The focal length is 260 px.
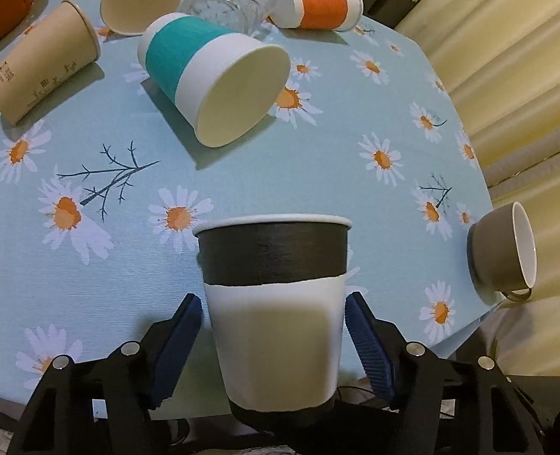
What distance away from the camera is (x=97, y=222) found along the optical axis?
0.419 ft

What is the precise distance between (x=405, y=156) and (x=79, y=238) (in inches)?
11.27

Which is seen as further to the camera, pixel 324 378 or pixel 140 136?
pixel 140 136

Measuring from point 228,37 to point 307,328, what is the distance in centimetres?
14.5

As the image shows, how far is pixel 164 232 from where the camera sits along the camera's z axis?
14.2 centimetres

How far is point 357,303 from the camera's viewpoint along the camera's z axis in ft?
0.338

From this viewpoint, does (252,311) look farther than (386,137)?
No

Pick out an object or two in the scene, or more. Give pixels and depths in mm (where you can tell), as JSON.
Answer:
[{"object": "black-and-white paper cup", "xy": [275, 312], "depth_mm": 86}, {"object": "teal-and-white cup", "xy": [211, 76], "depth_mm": 108}, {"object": "grey mug", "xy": [503, 249]}, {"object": "tan cup", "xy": [42, 67]}, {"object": "pink-based cup", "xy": [140, 0]}, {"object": "daisy tablecloth", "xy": [106, 245], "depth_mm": 127}]

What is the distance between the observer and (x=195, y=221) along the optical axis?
15.1cm

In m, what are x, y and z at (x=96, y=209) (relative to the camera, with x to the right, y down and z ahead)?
(-0.110, -0.011, 0.129)

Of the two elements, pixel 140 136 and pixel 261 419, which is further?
pixel 140 136

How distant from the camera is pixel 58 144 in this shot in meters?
0.126

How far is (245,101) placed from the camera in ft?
0.464

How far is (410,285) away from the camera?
0.649 ft

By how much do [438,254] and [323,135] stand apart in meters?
0.158

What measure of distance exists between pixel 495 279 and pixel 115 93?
1.306 ft

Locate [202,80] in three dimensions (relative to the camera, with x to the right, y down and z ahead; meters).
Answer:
(-0.038, -0.073, 0.111)

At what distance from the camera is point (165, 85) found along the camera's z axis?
5.15 inches
